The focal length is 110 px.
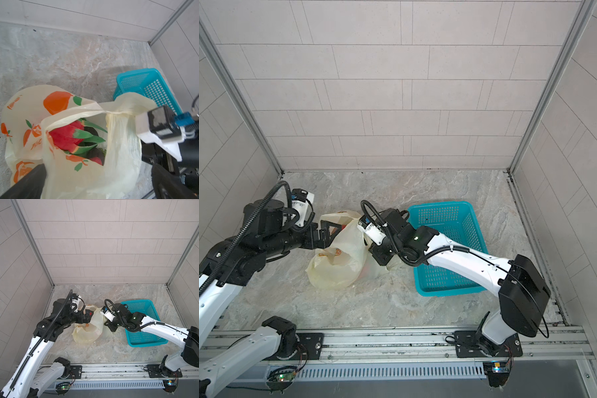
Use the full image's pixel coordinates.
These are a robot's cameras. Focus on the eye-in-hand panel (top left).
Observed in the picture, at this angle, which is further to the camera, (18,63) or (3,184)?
(18,63)

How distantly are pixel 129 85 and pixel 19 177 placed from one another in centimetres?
45.2

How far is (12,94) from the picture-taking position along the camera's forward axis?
0.34 meters

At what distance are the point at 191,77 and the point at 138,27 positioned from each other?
40.5 cm

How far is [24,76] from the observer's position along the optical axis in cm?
37.1

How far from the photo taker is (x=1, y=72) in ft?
1.14

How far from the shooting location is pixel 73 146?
0.786 feet

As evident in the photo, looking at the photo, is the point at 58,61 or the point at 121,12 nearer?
the point at 58,61

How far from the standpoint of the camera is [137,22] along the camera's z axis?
625mm

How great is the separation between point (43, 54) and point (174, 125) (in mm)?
459

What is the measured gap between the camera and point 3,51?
37.5 centimetres

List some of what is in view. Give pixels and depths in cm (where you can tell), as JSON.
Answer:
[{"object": "dragon fruit", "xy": [64, 136]}, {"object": "fruits", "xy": [80, 143], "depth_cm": 25.7}]

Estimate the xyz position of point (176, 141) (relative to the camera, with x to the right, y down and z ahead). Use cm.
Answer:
(10.2, 5.2, 14.7)

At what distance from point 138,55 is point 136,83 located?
25.4 cm

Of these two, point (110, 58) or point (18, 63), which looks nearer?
point (18, 63)

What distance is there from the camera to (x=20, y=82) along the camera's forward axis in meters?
0.36

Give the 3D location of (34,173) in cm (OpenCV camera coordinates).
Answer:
(-4.9, 5.3, 8.4)

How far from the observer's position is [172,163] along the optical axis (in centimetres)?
18.4
